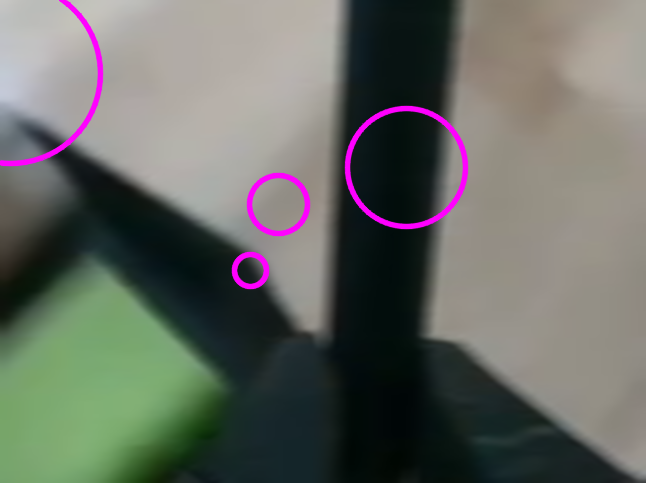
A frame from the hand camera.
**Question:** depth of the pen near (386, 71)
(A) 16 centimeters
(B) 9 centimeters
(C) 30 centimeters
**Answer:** B

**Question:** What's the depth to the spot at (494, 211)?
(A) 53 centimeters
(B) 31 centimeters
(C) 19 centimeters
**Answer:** B

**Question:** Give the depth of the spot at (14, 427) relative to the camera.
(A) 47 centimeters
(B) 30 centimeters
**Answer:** B

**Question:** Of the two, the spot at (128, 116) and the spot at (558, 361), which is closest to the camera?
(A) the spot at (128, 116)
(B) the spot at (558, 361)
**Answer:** B

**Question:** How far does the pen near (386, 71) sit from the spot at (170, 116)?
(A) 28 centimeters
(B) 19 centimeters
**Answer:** A

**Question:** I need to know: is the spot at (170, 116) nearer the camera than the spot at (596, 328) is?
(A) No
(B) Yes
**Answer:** A

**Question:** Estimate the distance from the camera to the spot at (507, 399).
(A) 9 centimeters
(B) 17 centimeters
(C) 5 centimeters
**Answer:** A

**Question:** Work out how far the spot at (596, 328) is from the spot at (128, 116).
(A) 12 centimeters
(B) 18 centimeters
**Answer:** B

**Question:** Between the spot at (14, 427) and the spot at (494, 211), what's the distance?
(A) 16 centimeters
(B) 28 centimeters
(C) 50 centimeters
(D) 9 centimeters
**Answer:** A

